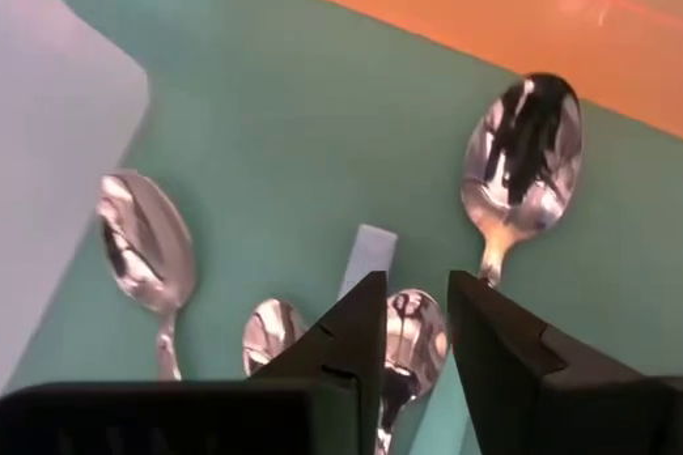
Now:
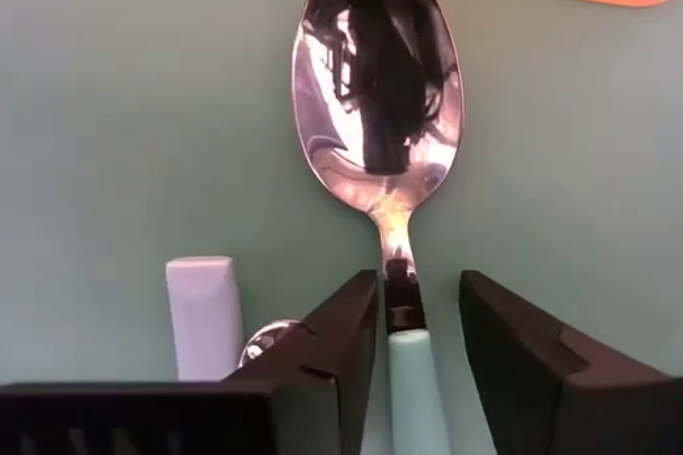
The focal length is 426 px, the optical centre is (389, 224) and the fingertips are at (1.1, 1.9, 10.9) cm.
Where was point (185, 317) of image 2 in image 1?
[359, 258]
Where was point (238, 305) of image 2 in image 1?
[389, 268]
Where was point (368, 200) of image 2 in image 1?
[489, 225]
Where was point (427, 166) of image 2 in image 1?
[538, 209]
